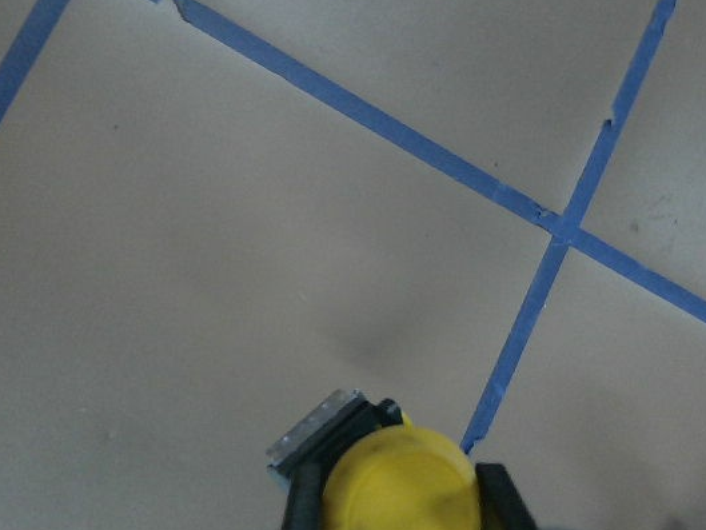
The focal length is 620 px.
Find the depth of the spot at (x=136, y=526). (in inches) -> 10 inches.
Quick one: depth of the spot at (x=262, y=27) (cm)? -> It's 27 centimeters away.
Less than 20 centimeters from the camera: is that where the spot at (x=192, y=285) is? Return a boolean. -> False
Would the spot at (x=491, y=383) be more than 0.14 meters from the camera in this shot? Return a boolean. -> True
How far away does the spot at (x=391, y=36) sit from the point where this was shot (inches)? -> Estimated at 11 inches.
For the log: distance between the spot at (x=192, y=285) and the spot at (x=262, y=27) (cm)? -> I get 11 centimeters.
